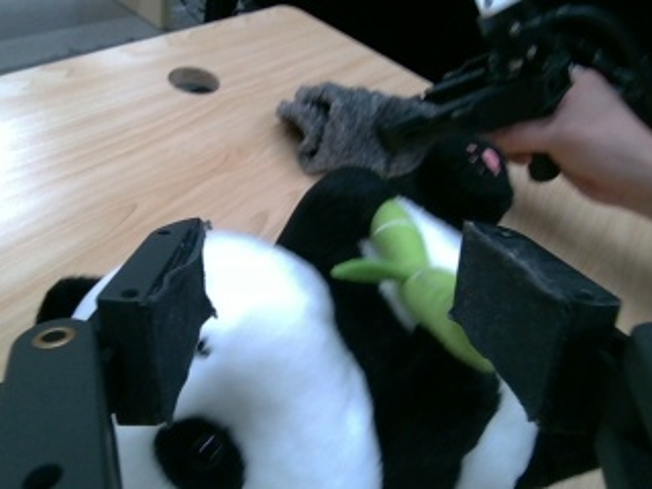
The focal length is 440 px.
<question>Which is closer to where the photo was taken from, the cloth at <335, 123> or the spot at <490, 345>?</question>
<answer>spot at <490, 345></answer>
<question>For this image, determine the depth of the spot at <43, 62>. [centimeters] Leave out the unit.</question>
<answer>141.4</answer>
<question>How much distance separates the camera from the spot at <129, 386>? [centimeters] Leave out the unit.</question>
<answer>7.0</answer>
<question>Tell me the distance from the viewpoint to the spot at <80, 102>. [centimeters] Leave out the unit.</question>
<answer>34.8</answer>
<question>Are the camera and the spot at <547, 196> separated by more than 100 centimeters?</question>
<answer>nope</answer>
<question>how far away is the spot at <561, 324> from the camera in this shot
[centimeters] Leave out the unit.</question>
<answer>7.1</answer>
